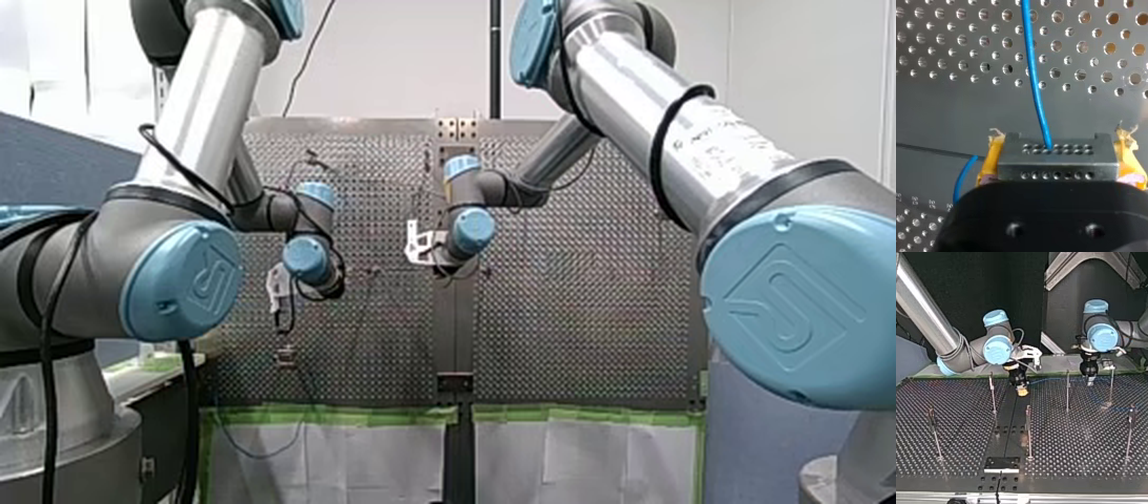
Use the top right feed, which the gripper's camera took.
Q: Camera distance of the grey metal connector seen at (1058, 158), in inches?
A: About 4.3 in.
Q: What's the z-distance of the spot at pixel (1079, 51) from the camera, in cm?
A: About 23.7 cm.
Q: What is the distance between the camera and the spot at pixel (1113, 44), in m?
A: About 0.226 m.
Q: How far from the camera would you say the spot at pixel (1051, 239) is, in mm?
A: About 69 mm.
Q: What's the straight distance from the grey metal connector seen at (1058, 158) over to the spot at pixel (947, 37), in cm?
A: About 20.5 cm.
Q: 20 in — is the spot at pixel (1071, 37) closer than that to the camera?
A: Yes.
